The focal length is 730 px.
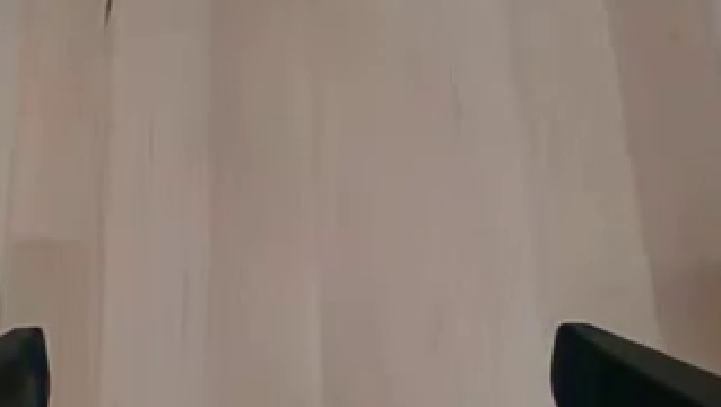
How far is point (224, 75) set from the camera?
0.346m

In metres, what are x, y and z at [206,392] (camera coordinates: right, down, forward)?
(-0.064, 0.079, 0.298)

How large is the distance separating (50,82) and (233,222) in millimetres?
115

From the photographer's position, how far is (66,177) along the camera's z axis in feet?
1.059

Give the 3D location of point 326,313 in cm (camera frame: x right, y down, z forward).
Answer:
(-1.5, 4.7, 31.3)

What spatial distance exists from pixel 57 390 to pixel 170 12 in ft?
0.615

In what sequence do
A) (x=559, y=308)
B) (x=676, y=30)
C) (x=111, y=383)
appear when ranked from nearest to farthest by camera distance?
(x=111, y=383) < (x=559, y=308) < (x=676, y=30)

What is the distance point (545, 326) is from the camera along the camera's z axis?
32.0 centimetres

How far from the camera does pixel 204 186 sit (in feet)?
1.074

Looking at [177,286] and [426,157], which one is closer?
[177,286]

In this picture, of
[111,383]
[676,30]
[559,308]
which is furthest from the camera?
[676,30]

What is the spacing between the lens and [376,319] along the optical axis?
12.37 inches

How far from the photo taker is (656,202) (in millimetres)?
342

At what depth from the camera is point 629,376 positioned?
0.095 meters

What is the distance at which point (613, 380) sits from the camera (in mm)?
98

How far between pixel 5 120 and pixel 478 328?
23.5 cm

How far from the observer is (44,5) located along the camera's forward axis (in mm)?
351

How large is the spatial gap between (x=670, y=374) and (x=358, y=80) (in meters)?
0.272

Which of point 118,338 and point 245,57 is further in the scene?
point 245,57

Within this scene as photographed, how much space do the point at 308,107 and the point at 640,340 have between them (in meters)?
0.173

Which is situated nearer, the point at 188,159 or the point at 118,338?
the point at 118,338

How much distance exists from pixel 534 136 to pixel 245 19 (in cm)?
14.6

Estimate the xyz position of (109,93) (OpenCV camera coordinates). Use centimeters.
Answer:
(-12.0, -5.3, 33.8)
